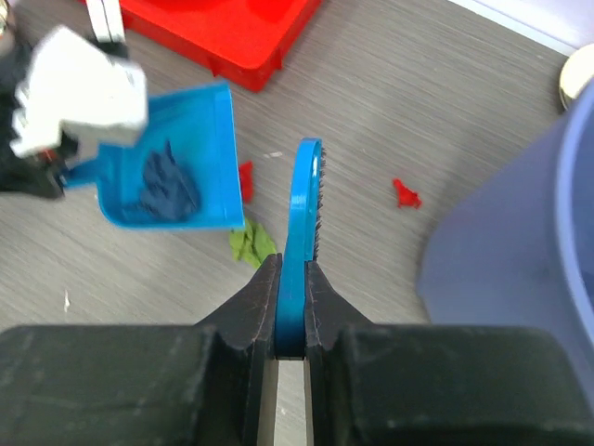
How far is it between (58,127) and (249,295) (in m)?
0.170

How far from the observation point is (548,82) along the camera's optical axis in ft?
1.567

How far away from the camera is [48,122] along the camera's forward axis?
0.199 m

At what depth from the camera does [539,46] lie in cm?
49.0

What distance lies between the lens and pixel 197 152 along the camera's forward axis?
0.996 feet

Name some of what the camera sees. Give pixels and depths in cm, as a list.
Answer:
- green scrap (251, 246): 41.2 cm
- red scrap (406, 193): 42.6 cm
- brush (302, 214): 15.0 cm

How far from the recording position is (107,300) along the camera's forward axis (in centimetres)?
40.9

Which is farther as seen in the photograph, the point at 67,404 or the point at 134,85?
the point at 134,85

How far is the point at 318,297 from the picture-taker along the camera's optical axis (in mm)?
99

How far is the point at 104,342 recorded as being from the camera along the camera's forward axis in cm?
3.3

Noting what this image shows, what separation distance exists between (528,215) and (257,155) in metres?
0.321

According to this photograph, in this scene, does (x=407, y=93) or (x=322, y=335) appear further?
(x=407, y=93)

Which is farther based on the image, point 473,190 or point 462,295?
point 473,190

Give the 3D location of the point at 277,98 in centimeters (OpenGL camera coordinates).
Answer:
(-2.8, 15.9, -46.8)

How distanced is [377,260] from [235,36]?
0.349m

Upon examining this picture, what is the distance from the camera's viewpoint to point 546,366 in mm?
32

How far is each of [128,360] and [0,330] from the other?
1.631ft

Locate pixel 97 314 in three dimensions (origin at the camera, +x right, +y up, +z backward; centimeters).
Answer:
(-22.5, -10.3, -40.5)
